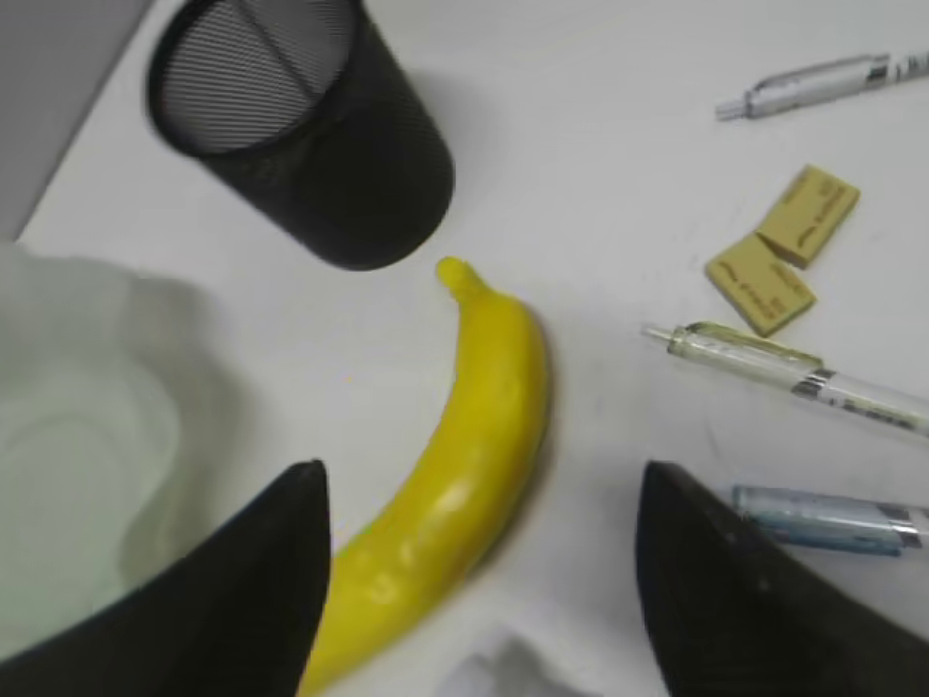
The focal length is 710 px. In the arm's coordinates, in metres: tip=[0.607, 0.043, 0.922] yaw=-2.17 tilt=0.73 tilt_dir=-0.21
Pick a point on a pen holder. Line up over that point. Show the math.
Pen holder: at (312, 138)
Where the gripper would land: (604, 539)
Offset right in the picture ≈ -0.076 m
Offset up in the picture ≈ 0.124 m
Picture right, in the arm's axes = (cos(yaw), sin(yaw)) = (cos(-2.17), sin(-2.17)) = (-0.564, -0.826)
Picture up, in the arm's axes = (-sin(yaw), cos(yaw)) = (0.826, -0.564)
Move = offset right × picture right + offset up × picture up = -0.076 × (-0.564, -0.826) + 0.124 × (0.826, -0.564) = (0.145, -0.007) m
Target = tip + move = (0.607, 0.043) + (0.145, -0.007) = (0.752, 0.036) m
Length of the move = √(0.145² + (-0.007)²) = 0.145 m
Lined up to begin with (within 0.02 m)? 0.145 ≥ 0.02, so no
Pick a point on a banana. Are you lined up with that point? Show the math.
Banana: at (465, 465)
Where the gripper would land: (604, 539)
Offset right in the picture ≈ -0.043 m
Offset up in the picture ≈ 0.024 m
Picture right, in the arm's axes = (cos(yaw), sin(yaw)) = (cos(-2.17), sin(-2.17)) = (-0.564, -0.826)
Picture up, in the arm's axes = (-sin(yaw), cos(yaw)) = (0.826, -0.564)
Move = offset right × picture right + offset up × picture up = -0.043 × (-0.564, -0.826) + 0.024 × (0.826, -0.564) = (0.044, 0.022) m
Target = tip + move = (0.607, 0.043) + (0.044, 0.022) = (0.651, 0.065) m
Length of the move = √(0.044² + 0.022²) = 0.049 m
Lined up (within 0.02 m)? 0.049 ≥ 0.02, so no
